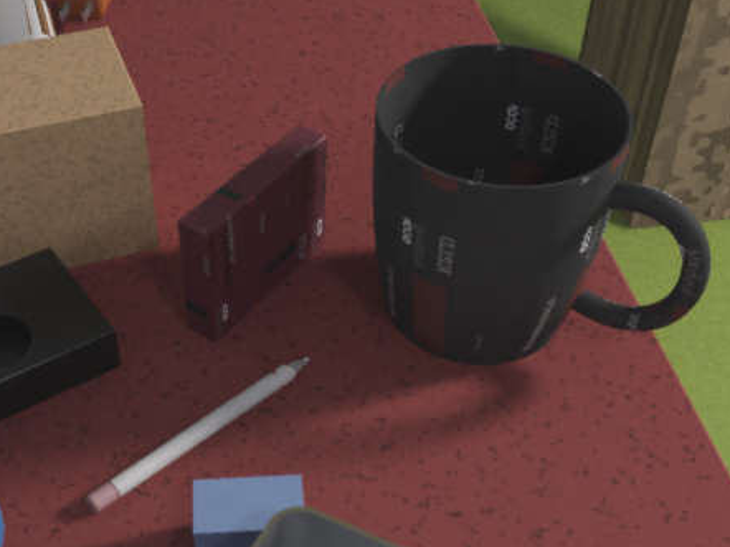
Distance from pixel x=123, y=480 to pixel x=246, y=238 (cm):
10.9 cm
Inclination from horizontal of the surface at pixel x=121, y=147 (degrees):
90°
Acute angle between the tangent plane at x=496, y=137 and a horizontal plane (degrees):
86°
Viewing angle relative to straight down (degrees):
48°
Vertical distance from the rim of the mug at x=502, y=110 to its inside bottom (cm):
9.3 cm
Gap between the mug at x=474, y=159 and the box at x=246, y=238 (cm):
2.8 cm
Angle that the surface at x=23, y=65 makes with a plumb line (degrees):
90°
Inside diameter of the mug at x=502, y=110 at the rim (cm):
9.0 cm
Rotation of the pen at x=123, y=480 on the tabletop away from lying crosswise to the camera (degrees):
45°
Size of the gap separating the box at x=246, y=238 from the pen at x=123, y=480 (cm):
3.1 cm
